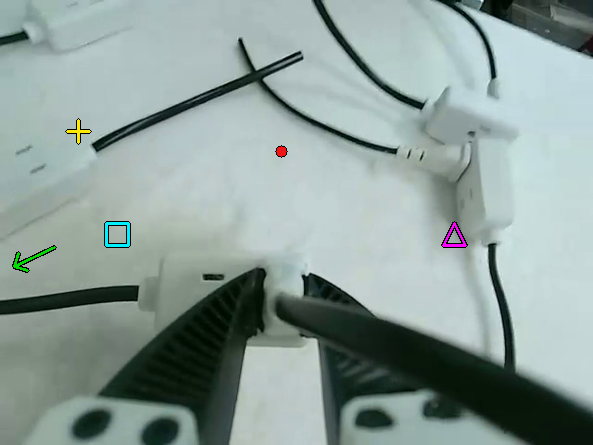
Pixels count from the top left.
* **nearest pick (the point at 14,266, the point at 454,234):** The point at 14,266
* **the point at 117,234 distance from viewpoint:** 19.3 centimeters
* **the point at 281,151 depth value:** 23.7 centimeters
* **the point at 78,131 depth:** 21.3 centimeters
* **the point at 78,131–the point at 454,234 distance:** 20.8 centimeters
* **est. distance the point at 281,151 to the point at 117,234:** 9.7 centimeters
